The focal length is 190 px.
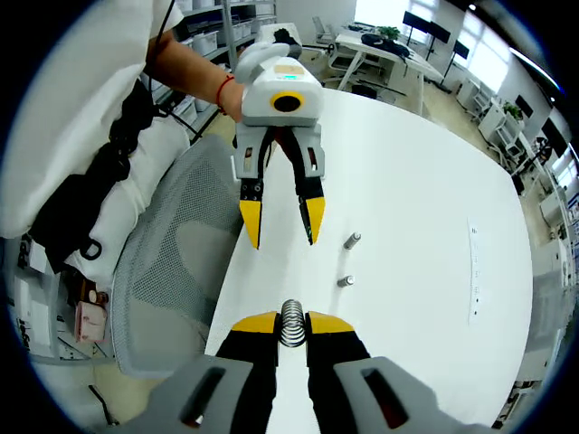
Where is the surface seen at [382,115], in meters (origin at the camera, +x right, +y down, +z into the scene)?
(0.315, -0.385, 0.542)

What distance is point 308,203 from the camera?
0.628 ft

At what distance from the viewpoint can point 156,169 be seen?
209 millimetres

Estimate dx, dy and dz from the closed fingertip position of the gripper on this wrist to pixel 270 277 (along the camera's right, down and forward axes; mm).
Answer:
(-44, 34, 207)

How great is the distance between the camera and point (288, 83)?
120 mm

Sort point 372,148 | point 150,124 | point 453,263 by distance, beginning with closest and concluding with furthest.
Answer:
point 150,124, point 453,263, point 372,148

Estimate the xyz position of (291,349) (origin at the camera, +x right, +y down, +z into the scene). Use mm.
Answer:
(-2, 218, 280)

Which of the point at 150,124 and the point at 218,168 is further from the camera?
the point at 218,168

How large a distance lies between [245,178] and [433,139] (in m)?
0.703

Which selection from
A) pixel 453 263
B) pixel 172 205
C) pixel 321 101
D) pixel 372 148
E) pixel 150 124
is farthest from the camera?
pixel 372 148

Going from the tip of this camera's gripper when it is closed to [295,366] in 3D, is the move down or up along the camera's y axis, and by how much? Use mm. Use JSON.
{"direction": "down", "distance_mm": 187}

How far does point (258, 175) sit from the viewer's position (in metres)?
0.182

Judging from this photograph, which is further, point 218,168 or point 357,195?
point 357,195

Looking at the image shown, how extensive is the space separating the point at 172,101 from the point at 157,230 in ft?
5.363

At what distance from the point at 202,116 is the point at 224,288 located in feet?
6.066

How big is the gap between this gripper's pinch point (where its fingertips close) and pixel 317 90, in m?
0.173

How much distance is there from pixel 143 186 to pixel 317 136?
0.225m

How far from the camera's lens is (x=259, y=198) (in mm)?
183

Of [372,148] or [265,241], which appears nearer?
[265,241]

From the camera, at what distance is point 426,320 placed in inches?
11.28

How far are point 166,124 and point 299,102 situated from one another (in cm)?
22.7

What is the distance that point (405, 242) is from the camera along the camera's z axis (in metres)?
0.357

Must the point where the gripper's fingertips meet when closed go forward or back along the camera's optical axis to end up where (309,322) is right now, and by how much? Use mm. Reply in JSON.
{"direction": "back", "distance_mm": 27}

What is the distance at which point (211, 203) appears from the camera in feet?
1.136

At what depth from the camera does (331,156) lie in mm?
447

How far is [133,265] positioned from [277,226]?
10.77 inches

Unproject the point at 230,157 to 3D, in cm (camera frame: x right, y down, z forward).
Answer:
(-12.3, -13.0, 34.3)
